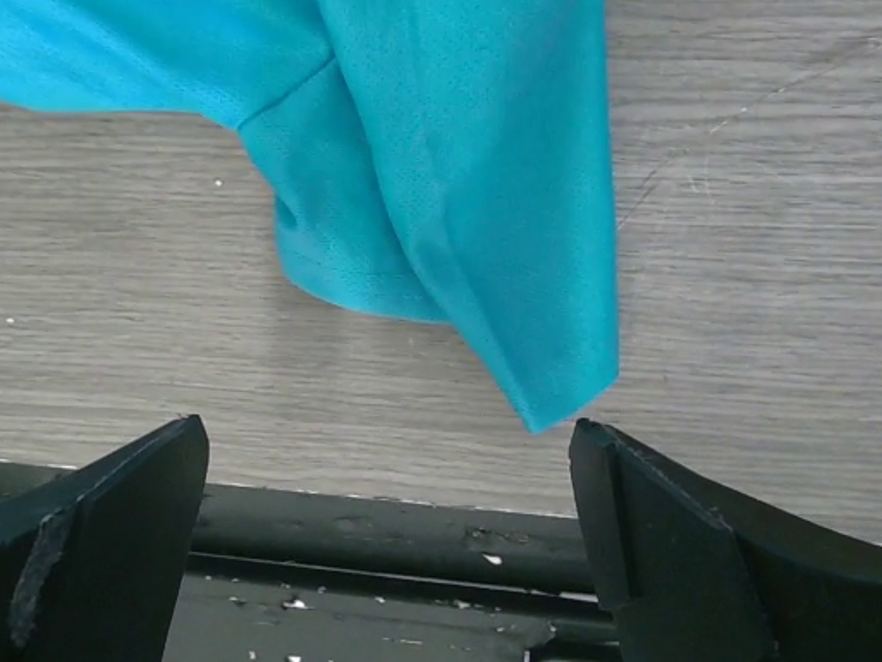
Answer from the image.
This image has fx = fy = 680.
How much does the wrist need to advance for the fingertips to be even with the teal shirt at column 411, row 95? (Unit: centimetres) Digits only.
=> 7.7
L/R offset to the teal shirt from the tips? (Unit: centimetres) Digits only. Use signs: + is right.
=> 0.5
